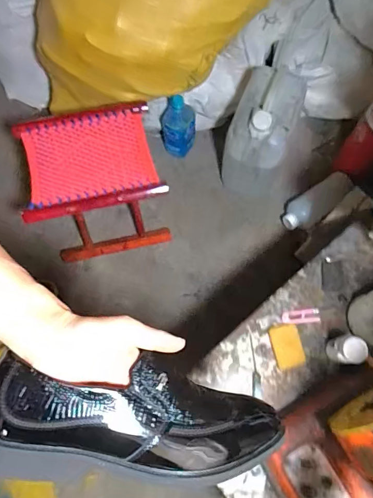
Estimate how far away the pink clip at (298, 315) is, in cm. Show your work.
Edge pixels: (281, 319), (320, 314)
True span ≈ 7.0 cm
Apparent span = √((320 − 281)² + (319 − 314)²) = 39 px
Focal length ≈ 380 px
Distance from the camera = focal length × true span / apparent span = 380 × 7.0 / 39 = 68.2 cm
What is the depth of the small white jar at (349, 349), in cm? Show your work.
Edge pixels: (325, 350), (368, 350)
True span ≈ 7.1 cm
Apparent span = 368 − 325 = 43 px
Distance from the camera = focal length × true span / apparent span = 380 × 7.1 / 43 = 62.7 cm
